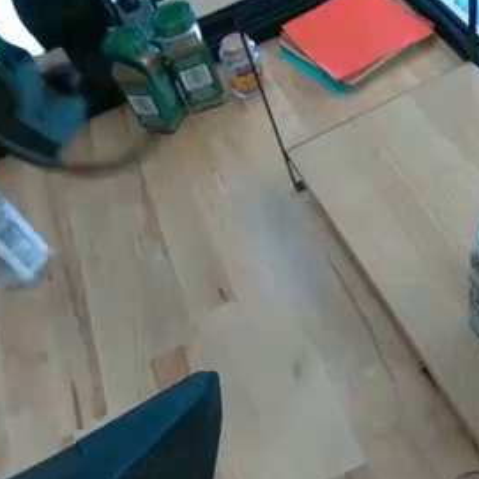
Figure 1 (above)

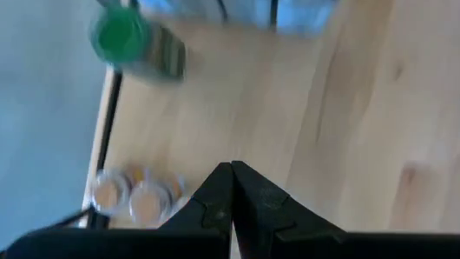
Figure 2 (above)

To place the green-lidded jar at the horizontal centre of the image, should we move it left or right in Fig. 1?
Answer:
right
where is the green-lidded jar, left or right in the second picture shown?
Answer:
left
